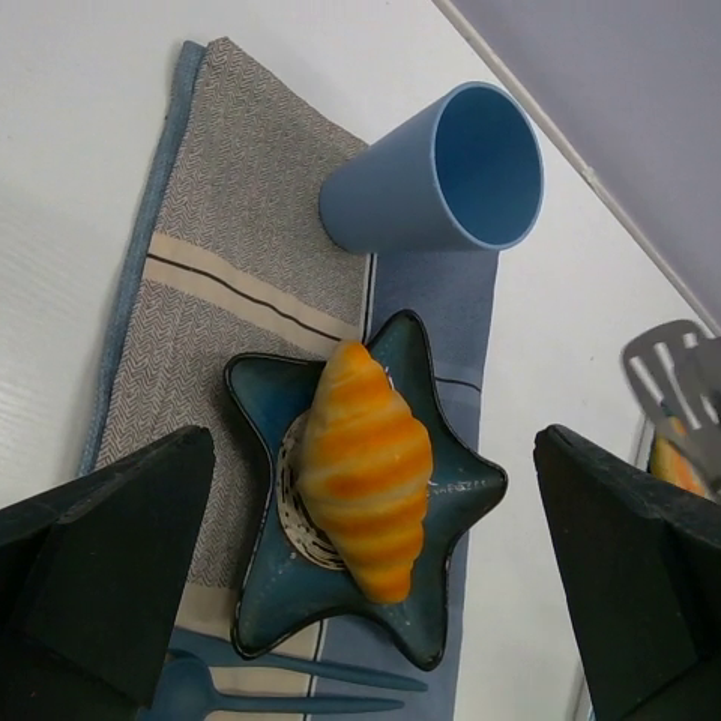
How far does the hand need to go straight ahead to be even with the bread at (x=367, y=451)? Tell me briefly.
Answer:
Around 3.0 inches forward.
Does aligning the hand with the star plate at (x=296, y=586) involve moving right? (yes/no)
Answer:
no
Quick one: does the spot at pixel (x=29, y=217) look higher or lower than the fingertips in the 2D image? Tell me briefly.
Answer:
In the 2D image, the spot at pixel (x=29, y=217) appears higher than the fingertips.
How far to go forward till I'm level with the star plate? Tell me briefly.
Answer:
About 1.1 inches.
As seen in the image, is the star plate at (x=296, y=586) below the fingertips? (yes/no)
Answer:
Yes.
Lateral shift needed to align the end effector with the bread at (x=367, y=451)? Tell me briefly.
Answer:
0.3 inches left.
